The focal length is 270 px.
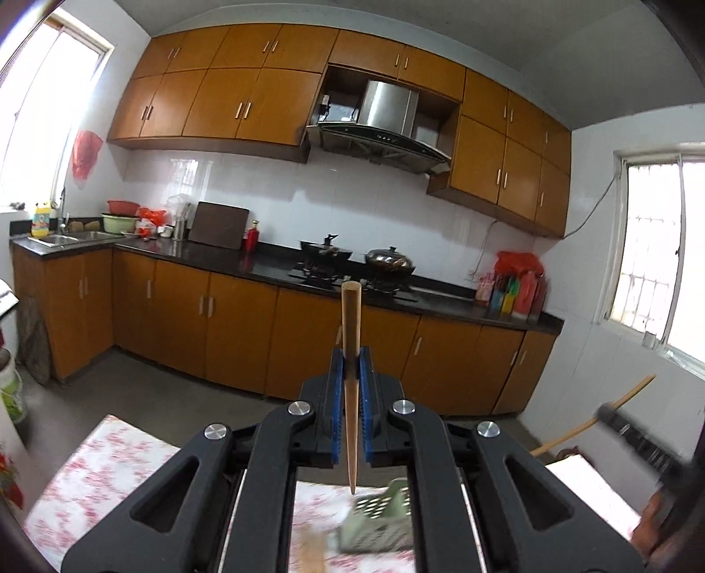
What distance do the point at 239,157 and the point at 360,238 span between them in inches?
41.70

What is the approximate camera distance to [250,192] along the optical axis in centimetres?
172.3

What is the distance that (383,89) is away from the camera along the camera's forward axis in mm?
1363

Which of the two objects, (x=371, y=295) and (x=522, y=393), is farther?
(x=522, y=393)

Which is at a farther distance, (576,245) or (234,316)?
(576,245)

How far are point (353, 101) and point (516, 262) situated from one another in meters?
1.709

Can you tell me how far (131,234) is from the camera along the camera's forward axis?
143.8 centimetres

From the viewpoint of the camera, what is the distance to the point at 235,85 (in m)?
1.222

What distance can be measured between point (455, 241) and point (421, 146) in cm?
82.6

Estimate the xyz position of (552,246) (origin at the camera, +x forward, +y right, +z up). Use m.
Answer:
(1.745, 1.626, 0.323)

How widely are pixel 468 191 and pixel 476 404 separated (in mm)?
1387

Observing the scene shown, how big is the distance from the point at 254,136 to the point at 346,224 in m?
0.848

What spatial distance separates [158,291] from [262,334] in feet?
2.167

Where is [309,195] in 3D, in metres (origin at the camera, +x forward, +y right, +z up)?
(1.765, -0.284, 0.622)

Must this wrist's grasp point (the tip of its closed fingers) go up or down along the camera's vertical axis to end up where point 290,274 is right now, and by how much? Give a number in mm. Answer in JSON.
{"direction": "up", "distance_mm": 100}

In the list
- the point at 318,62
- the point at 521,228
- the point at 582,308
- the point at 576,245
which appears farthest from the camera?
the point at 521,228

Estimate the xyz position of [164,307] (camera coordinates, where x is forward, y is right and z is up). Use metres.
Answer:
(1.259, -1.048, -0.119)

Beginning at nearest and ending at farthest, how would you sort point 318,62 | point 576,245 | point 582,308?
point 318,62 → point 582,308 → point 576,245

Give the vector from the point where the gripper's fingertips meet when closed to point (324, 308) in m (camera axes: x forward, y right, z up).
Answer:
(1.215, -0.133, -0.073)

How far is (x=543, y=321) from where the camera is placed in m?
1.675

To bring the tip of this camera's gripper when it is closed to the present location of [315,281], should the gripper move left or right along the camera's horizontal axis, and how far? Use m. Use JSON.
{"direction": "left", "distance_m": 0.189}

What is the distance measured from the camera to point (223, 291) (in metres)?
1.276

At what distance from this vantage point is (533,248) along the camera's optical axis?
1.977 meters

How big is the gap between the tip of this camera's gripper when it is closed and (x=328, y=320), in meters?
1.243

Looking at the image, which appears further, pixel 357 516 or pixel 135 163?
pixel 135 163

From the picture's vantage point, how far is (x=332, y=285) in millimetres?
1415

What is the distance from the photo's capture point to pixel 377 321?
138.7 centimetres
